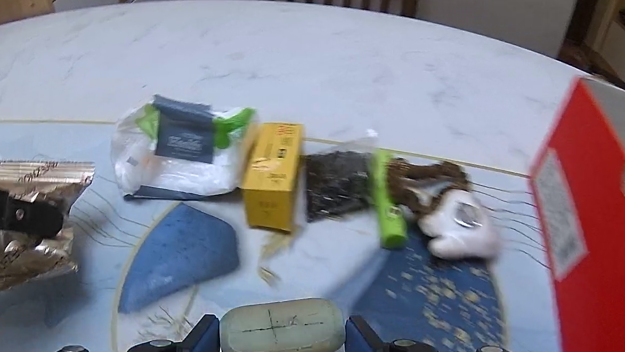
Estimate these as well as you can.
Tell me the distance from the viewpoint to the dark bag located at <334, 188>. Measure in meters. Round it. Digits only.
0.27
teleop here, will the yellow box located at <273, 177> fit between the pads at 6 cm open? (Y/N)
Y.
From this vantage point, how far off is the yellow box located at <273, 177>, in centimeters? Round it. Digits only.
25
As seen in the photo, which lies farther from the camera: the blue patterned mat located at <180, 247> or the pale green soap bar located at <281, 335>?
blue patterned mat
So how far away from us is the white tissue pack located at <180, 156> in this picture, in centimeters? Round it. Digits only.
27
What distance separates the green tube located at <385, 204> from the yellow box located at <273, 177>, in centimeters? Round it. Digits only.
8
